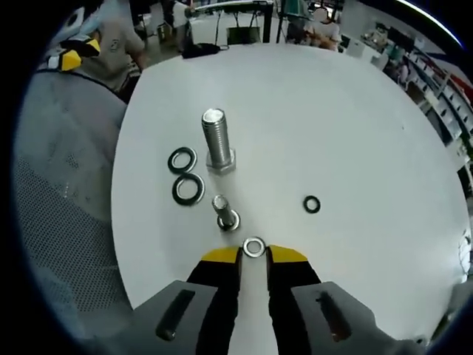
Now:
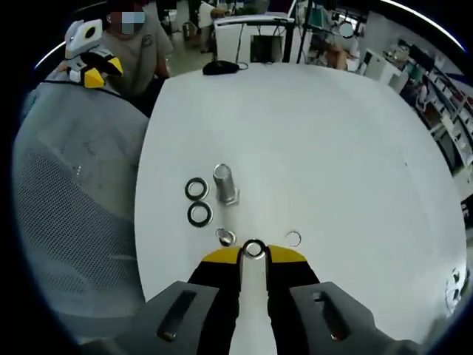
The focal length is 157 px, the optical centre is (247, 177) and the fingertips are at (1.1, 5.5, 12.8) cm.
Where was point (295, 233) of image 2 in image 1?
[312, 198]
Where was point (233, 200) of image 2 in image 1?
[228, 165]
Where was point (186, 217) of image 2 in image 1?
[171, 195]
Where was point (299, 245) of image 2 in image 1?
[319, 212]
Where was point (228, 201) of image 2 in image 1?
[222, 166]
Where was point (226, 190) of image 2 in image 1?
[220, 146]
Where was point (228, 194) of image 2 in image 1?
[223, 154]
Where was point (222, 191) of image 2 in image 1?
[214, 151]
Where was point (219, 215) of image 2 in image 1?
[213, 186]
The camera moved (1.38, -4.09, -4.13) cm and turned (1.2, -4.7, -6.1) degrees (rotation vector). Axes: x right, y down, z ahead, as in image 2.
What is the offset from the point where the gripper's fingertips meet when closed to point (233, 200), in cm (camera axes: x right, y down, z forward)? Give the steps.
Same point in image 1: (228, 165)
Lens distortion: small
With the camera's turn undone = (228, 165) rotated by (-1.2, 4.7, 6.1) degrees = (242, 167)
Shift in y = 167 - 200 = -33 px
Pixels from centre = 167 - 177 = -10 px
Depth = (focal length * move down - pixels from centre * move ahead) / shift = (157 * (-4.09) - (-10) * (-4.13)) / (-33) = (-642.13 - 41.3) / (-33) = -683.43 / (-33) = 20.7 cm
Right of the camera ~ -1.9 cm
Down from the camera ~ 3.2 cm
Offset = (right, down, depth) - fingertips = (-1.9, 3.2, 20.7) - (1.1, 5.5, 12.8) = (-3.0, -2.3, 7.9) cm
Between the fingers? no
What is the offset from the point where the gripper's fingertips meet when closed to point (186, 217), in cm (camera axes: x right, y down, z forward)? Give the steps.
Same point in image 1: (171, 195)
Lens distortion: too large to triangulate
Depth ~ 20.0 cm
Right of the camera ~ -8.4 cm
Down from the camera ~ 5.6 cm
Offset = (right, down, depth) - fingertips = (-8.4, 5.6, 20.0) - (1.1, 5.5, 12.8) = (-9.5, 0.1, 7.2) cm
Between the fingers? no
